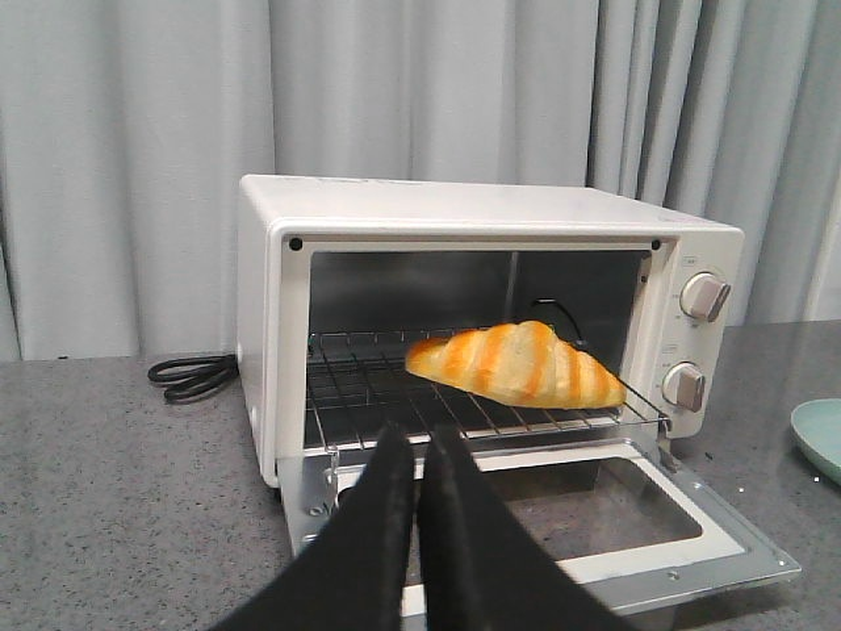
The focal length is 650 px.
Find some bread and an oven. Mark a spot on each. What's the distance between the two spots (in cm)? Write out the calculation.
Bread: at (515, 364), depth ≈ 44.0 cm
Oven: at (360, 268), depth ≈ 59.7 cm
Offset in the image plane ≈ 13.9 cm
Depth offset = 59.7 - 44.0 = 15.7 cm
Straight-line distance = sqrt(offset in the image plane^2 + depth offset^2) = sqrt(13.9^2 + 15.7^2) = 21.0 cm
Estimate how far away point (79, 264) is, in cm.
62.6
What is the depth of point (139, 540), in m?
0.407
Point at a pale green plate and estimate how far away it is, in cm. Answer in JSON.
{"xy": [816, 420], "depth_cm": 61.5}
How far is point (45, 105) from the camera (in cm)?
57.7
